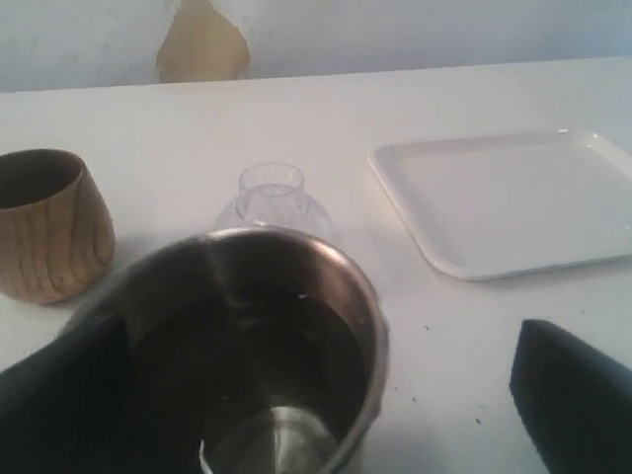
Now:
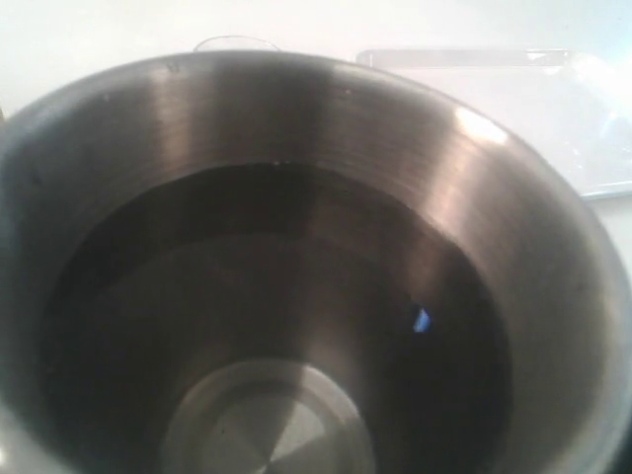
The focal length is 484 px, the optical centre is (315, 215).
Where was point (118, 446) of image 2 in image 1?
on the gripper
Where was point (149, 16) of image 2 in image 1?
[212, 119]
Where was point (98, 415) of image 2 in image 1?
on the gripper
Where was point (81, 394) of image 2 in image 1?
on the gripper
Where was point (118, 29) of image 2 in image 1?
[189, 133]
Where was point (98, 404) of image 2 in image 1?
on the gripper
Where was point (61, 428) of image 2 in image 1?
on the gripper
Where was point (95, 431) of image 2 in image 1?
on the gripper
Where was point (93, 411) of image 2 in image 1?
on the gripper
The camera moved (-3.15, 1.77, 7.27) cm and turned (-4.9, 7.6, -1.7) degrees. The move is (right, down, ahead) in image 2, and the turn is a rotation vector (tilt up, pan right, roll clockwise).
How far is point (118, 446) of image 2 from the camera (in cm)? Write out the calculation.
Same point in image 1: it moves with the camera, so can't triangulate
Depth ≈ 10.6 cm
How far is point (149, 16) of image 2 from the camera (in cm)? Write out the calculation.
Same point in image 1: (212, 119)
Lens distortion: small
Corrected for the turn = (212, 119) rotated by (4.9, -7.6, 1.7) degrees = (143, 66)
Shift in y = 66 − 16 = 50 px
Pixels from centre = 66 − 215 = -149 px
Depth = (focal length × move down − pixels from centre × move ahead) / shift = (484 × 1.77 − (-149) × 7.27) / 50 = (856.68 − (-1083.23)) / 50 = 1939.91 / 50 = 38.8 cm
